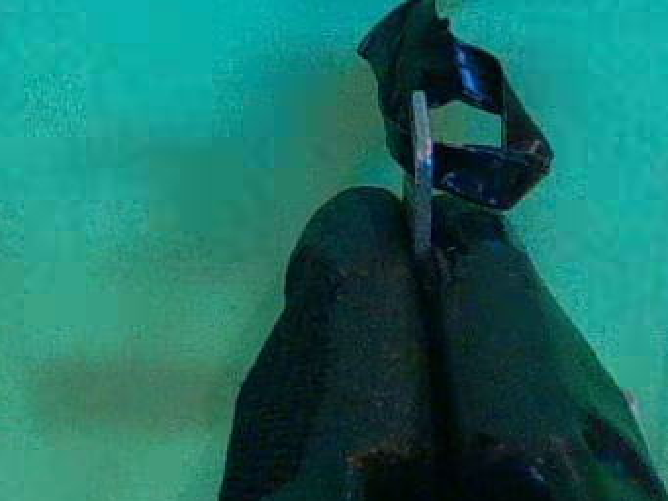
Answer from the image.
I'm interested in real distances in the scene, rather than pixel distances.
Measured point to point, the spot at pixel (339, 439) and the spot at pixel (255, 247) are 3 in apart.
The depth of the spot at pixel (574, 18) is 4 in.
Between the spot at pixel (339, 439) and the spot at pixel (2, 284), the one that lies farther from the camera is the spot at pixel (2, 284).
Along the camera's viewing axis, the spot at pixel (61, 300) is 5 in out.
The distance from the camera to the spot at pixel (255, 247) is 5 in.
